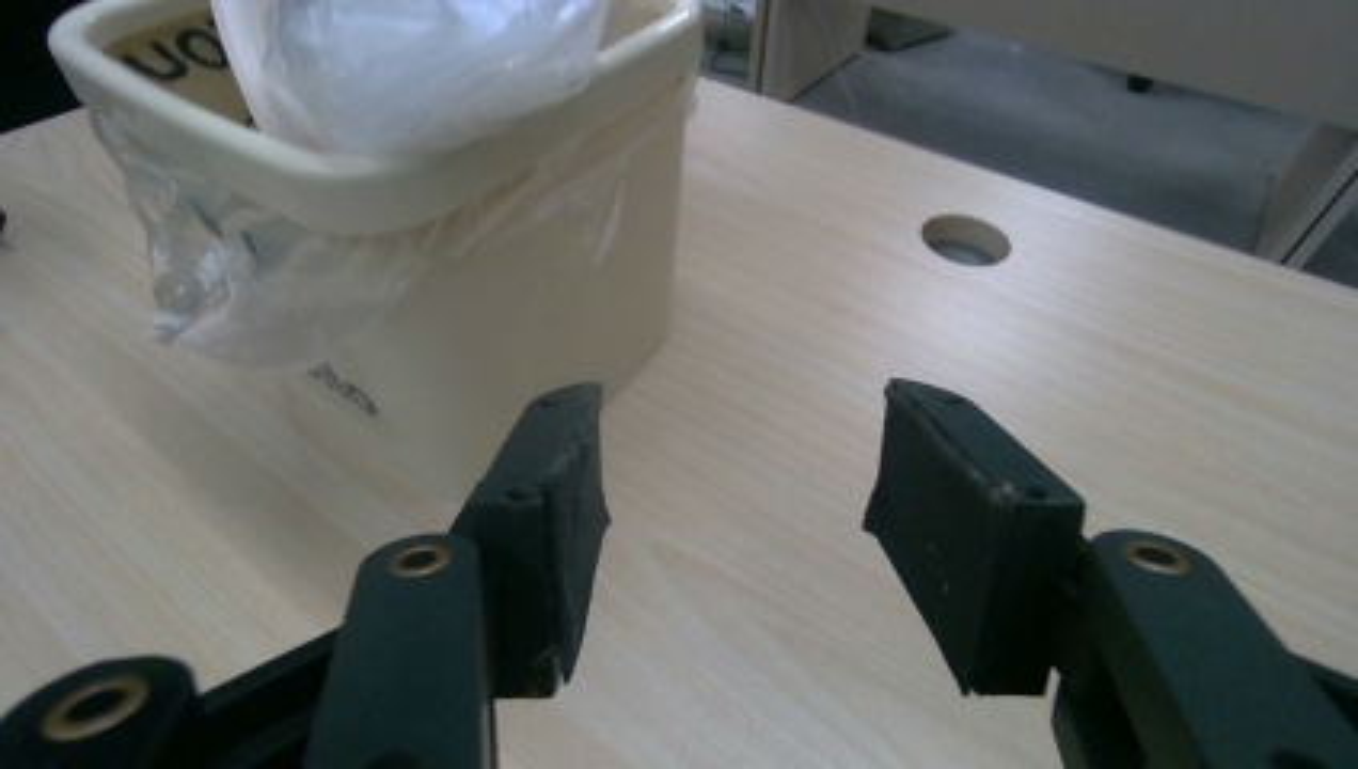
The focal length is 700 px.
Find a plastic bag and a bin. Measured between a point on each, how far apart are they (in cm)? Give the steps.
Plastic bag: at (376, 75), depth ≈ 15.4 cm
Bin: at (530, 312), depth ≈ 22.2 cm
Offset across the image ≈ 5.0 cm
Depth offset = 22.2 - 15.4 = 6.8 cm
Total distance = sqrt(offset across the image^2 + depth offset^2) = sqrt(5.0^2 + 6.8^2) = 8.4 cm
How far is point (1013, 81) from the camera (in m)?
2.06
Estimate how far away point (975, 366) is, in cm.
32.5
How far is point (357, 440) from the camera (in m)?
0.29
